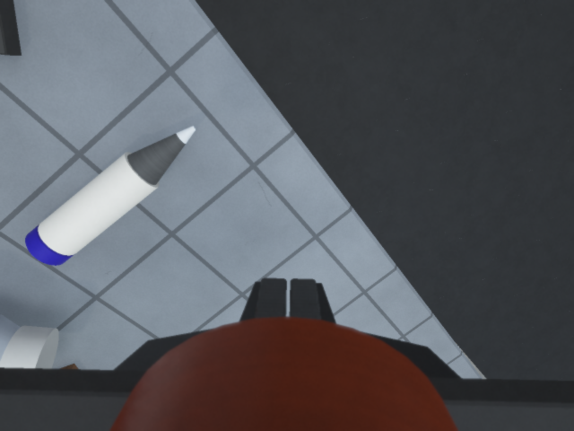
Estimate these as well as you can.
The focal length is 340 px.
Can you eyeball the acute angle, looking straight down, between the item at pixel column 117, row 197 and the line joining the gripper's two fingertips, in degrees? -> around 37°
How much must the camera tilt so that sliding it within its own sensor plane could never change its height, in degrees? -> around 27°
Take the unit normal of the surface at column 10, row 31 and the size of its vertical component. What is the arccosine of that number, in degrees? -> around 90°
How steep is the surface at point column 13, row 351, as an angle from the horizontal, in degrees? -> around 61°
